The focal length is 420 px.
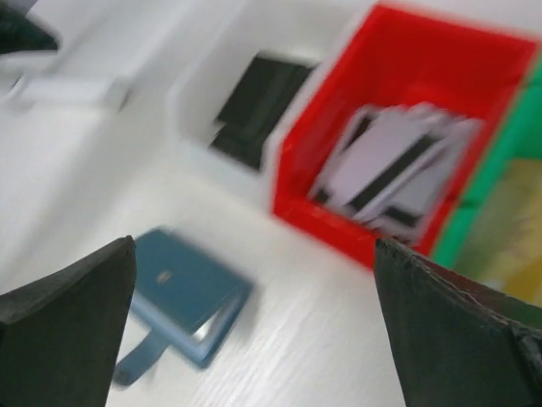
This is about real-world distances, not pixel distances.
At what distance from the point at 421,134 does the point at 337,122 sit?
0.211ft

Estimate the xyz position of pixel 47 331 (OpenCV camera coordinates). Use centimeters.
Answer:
(-4.7, 2.7, 8.6)

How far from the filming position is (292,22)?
38.7 centimetres

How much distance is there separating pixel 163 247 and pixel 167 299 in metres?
0.056

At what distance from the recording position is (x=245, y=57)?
39.2cm

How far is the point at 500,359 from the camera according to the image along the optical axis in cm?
7.4

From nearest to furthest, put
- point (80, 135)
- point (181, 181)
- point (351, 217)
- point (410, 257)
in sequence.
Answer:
1. point (410, 257)
2. point (351, 217)
3. point (181, 181)
4. point (80, 135)

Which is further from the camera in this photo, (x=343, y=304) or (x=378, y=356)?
(x=343, y=304)

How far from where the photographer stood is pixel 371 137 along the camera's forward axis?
33.7 cm

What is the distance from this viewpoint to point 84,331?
10.4cm

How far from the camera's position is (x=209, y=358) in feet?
1.068

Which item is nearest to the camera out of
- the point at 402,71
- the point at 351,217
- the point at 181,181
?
the point at 351,217

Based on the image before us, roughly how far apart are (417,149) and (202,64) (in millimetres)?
190

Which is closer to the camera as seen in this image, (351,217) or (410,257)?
(410,257)

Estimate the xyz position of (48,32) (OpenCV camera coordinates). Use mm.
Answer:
(-160, -123, 291)

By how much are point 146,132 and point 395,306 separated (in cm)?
37.6

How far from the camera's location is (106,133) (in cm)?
46.2

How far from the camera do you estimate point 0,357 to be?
0.070 m

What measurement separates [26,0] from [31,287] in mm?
699

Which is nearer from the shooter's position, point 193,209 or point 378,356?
point 378,356

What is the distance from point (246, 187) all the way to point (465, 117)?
0.185 m

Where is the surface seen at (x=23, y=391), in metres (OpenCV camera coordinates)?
(-0.047, 0.036, 0.077)

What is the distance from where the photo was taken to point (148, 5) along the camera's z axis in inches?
20.61
